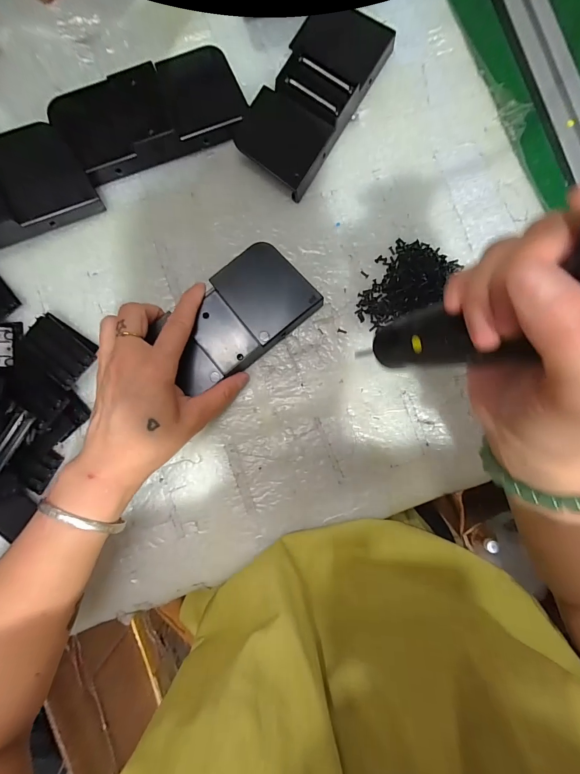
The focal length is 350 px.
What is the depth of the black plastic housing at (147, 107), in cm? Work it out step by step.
Edge pixels: (67, 143), (238, 84)
Real size ≈ 15.5 cm
Apparent size = √((238 − 67)² + (143 − 84)²) = 181 px
Depth = focal length × real size / apparent size = 350 × 15.5 / 181 = 30.0 cm
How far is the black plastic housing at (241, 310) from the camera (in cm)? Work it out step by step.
Edge pixels: (176, 383), (304, 276)
Real size ≈ 13.6 cm
Apparent size = √((304 − 176)² + (383 − 276)²) = 167 px
Depth = focal length × real size / apparent size = 350 × 13.6 / 167 = 28.5 cm
